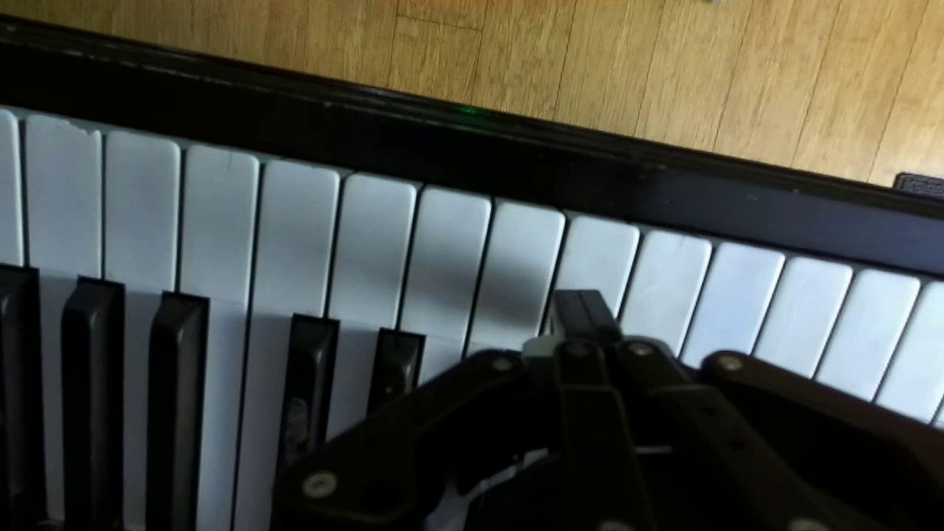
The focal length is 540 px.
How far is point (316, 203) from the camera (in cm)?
16.7
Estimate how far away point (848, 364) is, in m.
0.18
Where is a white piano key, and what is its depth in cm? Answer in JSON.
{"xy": [883, 292], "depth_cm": 17.6}
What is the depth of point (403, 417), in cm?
10.2
